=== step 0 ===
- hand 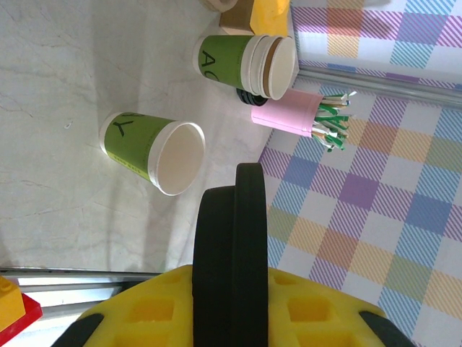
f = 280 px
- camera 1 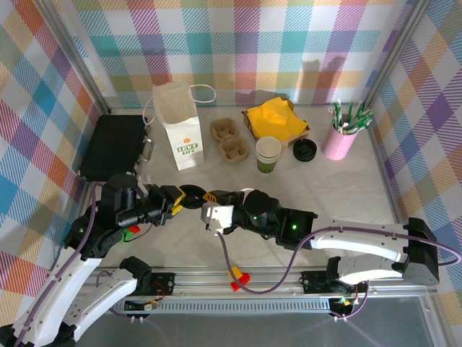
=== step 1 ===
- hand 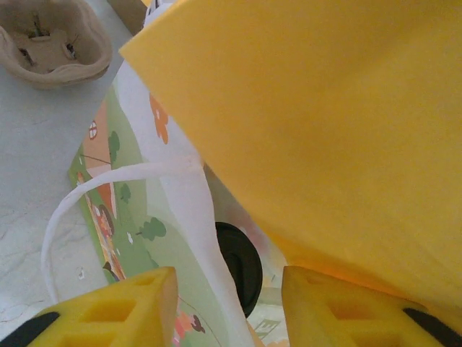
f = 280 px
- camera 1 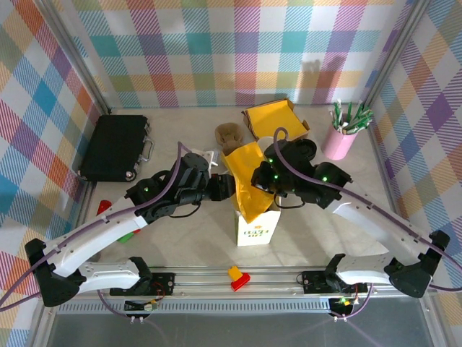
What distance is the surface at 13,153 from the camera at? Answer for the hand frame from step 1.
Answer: approximately 28.4 cm
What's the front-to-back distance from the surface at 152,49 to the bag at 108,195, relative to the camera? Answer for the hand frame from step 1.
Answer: approximately 14.4 cm
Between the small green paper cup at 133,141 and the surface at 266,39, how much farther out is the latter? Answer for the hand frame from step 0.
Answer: approximately 7.4 cm
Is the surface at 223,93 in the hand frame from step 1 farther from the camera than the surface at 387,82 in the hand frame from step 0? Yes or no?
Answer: no
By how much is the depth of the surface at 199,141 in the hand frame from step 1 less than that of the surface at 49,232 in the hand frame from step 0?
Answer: 25.2 cm
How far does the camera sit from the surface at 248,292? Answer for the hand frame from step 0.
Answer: approximately 6.7 cm
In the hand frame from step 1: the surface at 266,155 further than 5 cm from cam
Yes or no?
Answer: yes
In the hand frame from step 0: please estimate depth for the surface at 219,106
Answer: approximately 56.7 cm
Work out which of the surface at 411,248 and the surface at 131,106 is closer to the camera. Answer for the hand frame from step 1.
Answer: the surface at 411,248
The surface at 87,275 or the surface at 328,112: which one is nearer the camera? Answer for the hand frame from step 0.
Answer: the surface at 87,275
